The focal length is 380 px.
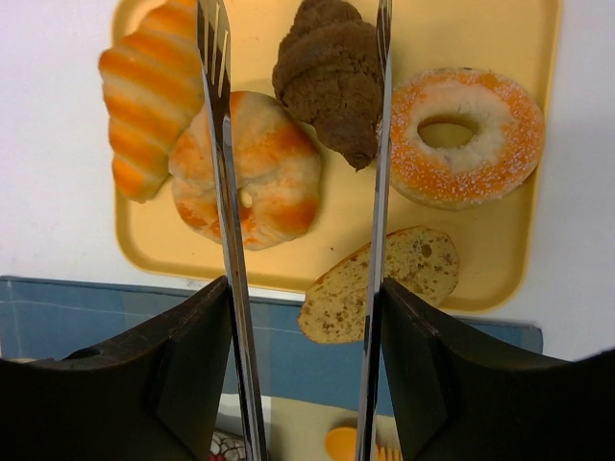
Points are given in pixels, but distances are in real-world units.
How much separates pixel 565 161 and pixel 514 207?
4.0cm

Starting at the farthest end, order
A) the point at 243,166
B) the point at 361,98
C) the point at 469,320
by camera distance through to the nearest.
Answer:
the point at 469,320 > the point at 243,166 > the point at 361,98

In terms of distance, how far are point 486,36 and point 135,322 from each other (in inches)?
13.49

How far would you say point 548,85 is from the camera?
22.3 centimetres

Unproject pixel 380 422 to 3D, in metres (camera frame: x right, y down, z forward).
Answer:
(0.057, 0.145, 0.282)

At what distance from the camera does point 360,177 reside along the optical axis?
0.26 m

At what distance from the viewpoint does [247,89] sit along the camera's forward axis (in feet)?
0.91

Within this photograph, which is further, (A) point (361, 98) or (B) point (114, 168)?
(B) point (114, 168)

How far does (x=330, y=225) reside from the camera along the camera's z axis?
27.3 cm

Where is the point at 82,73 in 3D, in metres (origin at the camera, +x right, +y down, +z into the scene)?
(-0.185, -0.130, 0.313)

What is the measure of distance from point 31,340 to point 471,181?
1.345 feet

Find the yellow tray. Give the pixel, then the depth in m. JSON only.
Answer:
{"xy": [509, 250], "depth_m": 0.245}

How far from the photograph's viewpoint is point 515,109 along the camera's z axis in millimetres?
206

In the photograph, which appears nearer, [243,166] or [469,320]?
[243,166]

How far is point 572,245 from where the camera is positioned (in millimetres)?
238

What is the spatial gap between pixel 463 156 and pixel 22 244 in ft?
1.26

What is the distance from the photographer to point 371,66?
21.2cm

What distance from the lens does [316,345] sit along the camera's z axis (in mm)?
288
